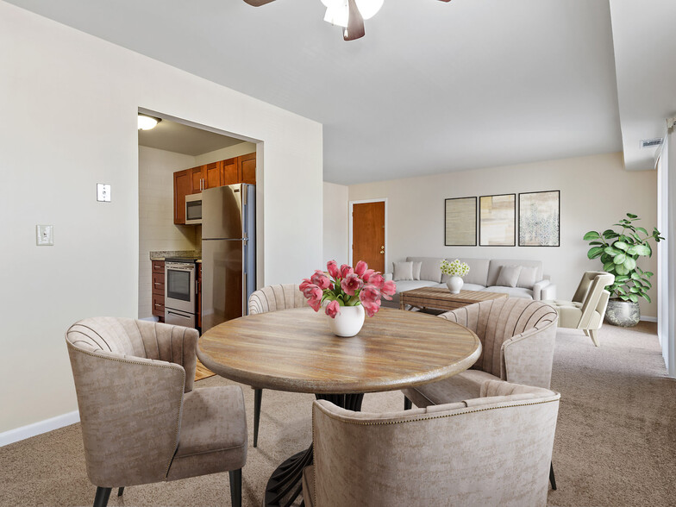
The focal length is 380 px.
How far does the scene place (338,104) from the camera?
140 inches

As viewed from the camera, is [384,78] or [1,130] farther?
[384,78]

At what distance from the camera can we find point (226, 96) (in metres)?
3.19

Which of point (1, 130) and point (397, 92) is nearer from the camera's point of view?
point (1, 130)

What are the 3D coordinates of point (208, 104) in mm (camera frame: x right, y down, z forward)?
(-1031, -1184, 3058)

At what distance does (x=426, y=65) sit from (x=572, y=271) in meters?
4.44

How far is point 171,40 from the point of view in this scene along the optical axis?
8.07 ft

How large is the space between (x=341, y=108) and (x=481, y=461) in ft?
11.2

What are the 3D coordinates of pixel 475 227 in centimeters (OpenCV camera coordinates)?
(240, -46, 659)

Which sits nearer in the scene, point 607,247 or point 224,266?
point 224,266

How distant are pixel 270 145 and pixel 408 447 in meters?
3.25

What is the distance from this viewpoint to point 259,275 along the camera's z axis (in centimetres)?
357

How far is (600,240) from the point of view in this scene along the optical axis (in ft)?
17.8

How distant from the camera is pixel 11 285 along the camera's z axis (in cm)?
214

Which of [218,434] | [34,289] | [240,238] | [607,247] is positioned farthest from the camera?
[607,247]

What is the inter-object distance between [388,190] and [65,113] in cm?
607

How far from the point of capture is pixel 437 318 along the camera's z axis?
192cm

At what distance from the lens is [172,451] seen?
1225 mm

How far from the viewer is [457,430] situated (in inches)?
27.6

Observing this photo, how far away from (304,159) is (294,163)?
165 millimetres

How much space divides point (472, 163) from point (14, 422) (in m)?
6.08

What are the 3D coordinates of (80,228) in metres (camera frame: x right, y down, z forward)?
(-1.59, -0.15, 2.39)

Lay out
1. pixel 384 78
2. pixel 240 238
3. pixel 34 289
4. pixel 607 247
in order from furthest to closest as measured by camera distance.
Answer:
pixel 607 247 → pixel 240 238 → pixel 384 78 → pixel 34 289
